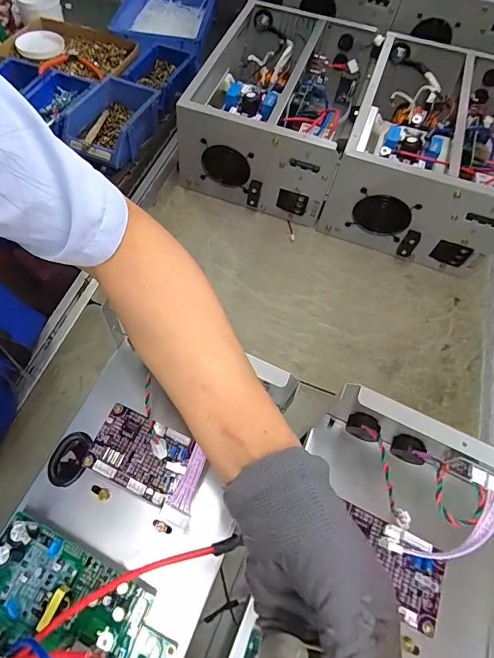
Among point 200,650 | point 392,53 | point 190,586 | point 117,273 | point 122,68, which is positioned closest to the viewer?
point 117,273

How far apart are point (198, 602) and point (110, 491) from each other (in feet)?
0.378

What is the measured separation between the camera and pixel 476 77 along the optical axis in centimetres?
75.4

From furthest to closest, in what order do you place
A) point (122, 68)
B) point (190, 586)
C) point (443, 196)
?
point (122, 68) > point (443, 196) > point (190, 586)

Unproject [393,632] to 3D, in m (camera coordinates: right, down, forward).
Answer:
(0.075, 0.157, 0.247)

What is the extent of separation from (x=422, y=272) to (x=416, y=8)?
611 millimetres

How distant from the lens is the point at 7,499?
1.753 ft

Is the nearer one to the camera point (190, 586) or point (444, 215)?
point (190, 586)

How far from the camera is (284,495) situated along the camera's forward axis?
9.84 inches

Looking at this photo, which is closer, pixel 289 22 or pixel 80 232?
pixel 80 232

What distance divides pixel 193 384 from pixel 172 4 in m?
1.100

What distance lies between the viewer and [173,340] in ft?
0.930

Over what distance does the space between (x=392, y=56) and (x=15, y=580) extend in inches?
37.73

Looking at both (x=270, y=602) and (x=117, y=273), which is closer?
(x=270, y=602)

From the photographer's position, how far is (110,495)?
389mm

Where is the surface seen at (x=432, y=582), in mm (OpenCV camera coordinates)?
(143, 195, 365)

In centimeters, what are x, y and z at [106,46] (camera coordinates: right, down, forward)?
(-30.9, -62.1, 82.7)

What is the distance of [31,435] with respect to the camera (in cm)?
55.9

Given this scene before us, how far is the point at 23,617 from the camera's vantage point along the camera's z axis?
326 mm

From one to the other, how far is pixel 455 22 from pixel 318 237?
604 millimetres

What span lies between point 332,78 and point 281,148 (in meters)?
0.359

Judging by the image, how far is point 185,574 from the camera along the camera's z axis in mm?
376

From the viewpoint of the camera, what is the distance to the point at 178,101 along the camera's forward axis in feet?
2.000
